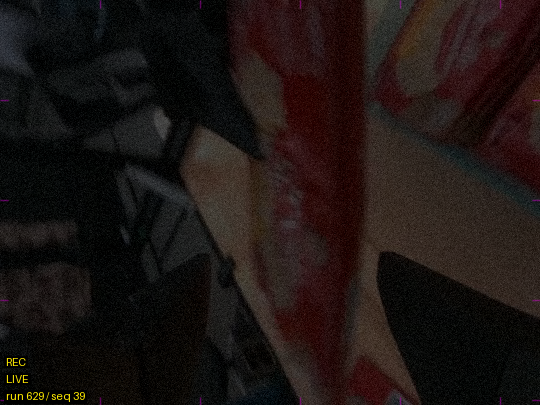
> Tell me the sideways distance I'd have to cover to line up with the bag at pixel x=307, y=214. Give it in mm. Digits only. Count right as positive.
8
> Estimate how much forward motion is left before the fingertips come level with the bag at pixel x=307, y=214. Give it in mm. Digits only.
34
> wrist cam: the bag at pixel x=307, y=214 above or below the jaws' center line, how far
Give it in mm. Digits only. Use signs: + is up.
3
